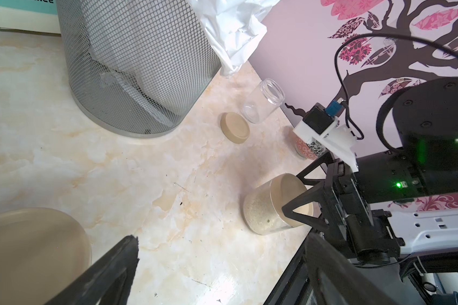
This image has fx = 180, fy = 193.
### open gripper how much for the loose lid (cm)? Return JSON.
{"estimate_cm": 9.0}

